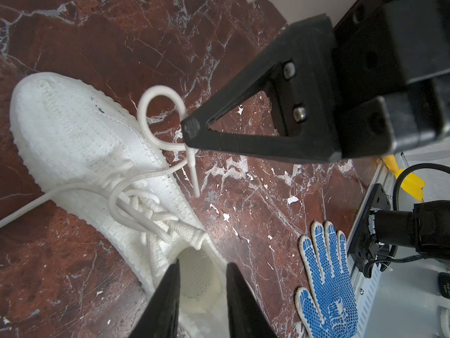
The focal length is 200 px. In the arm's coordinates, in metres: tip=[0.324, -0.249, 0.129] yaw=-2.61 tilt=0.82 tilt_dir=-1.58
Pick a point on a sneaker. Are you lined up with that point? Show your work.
Sneaker: pixel (85, 149)
Spot straight below the gripper: (165, 254)
Gap right in the image ≈ -0.058 m
Gap up in the image ≈ 0.073 m
Image right, in the arm's axes = (cos(yaw), sin(yaw)) = (cos(-2.61), sin(-2.61)) = (-0.862, -0.507)
Image up, in the arm's axes = (-sin(yaw), cos(yaw)) = (0.507, -0.862)
Move = gap right · image right + gap up · image up = -0.058 · (-0.862, -0.507) + 0.073 · (0.507, -0.862) = (0.087, -0.034) m
New position = tip + move = (0.324, -0.249) + (0.087, -0.034) = (0.411, -0.283) m
Length of the move = √(0.087² + (-0.034)²) = 0.093 m
Lined up (within 0.02 m)? 0.093 ≥ 0.02, so no
